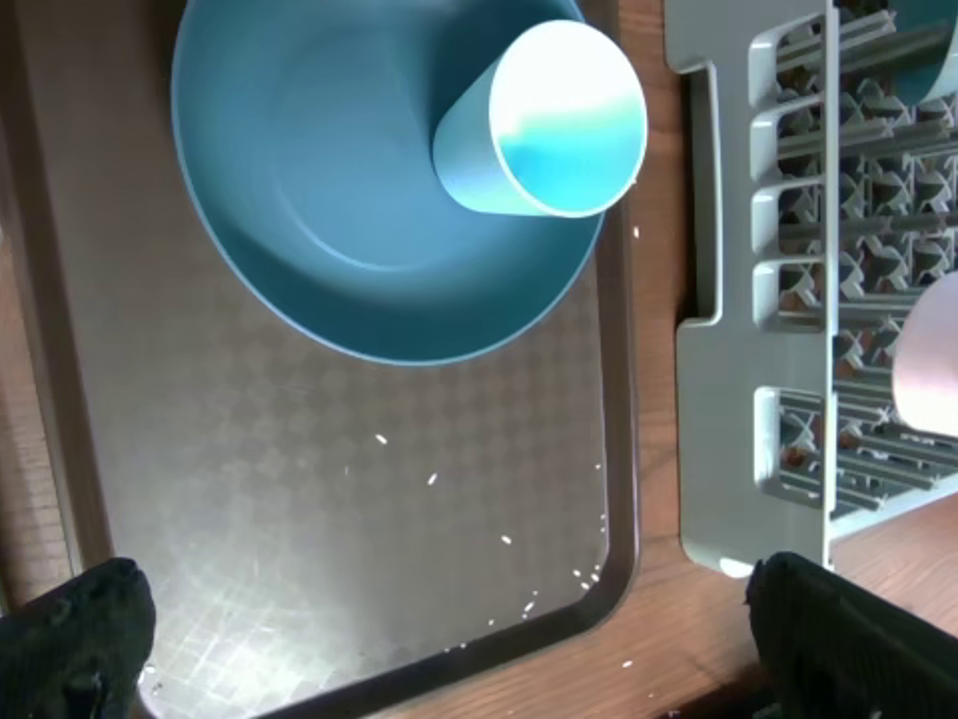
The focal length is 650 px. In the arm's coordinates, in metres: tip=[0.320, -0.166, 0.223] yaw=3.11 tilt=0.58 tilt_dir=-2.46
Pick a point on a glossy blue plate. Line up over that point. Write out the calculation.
Glossy blue plate: pixel (318, 82)
Going straight down, the gripper lands at: (222, 391)
Gap right in the image ≈ 0.044 m
Gap up in the image ≈ 0.143 m
Image right, in the arm's axes = (cos(yaw), sin(yaw)) = (cos(3.11), sin(3.11)) = (-1.000, 0.032)
Image up, in the arm's axes = (-sin(yaw), cos(yaw)) = (-0.032, -1.000)
Move = gap right × image right + gap up × image up = 0.044 × (-1.000, 0.032) + 0.143 × (-0.032, -1.000) = (-0.049, -0.142) m
Goal = tip + move = (0.320, -0.166) + (-0.049, -0.142) = (0.271, -0.308) m
Distance to move = √((-0.049)² + (-0.142)²) = 0.150 m
Already lined up (within 0.02 m)? 0.150 ≥ 0.02, so no
